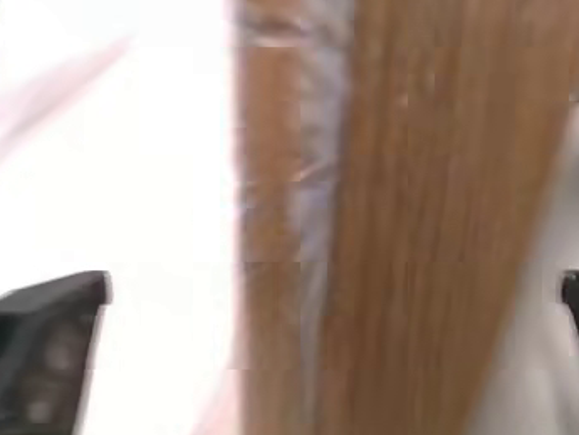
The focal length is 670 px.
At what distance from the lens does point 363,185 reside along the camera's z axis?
2.88 inches

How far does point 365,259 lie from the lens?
76 millimetres

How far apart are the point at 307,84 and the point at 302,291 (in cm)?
2.4

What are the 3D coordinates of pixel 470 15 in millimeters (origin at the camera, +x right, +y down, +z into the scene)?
(19, -21, 69)

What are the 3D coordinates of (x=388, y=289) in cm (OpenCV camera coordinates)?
(1.2, 0.9, 7.9)

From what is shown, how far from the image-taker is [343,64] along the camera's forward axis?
0.069 metres

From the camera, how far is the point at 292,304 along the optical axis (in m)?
0.080

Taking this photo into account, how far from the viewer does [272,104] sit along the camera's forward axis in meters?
0.072

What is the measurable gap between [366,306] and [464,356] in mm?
19

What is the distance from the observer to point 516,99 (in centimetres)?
7.4

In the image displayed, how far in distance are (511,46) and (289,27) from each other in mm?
24

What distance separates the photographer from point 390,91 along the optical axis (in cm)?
7.0

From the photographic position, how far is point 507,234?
8.2 cm

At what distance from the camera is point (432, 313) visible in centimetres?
8.2

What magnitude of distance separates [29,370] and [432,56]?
0.054 metres

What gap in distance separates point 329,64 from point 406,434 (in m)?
0.052

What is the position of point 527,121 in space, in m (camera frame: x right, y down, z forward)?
(0.027, -0.011, 0.076)

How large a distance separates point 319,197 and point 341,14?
1.9 centimetres
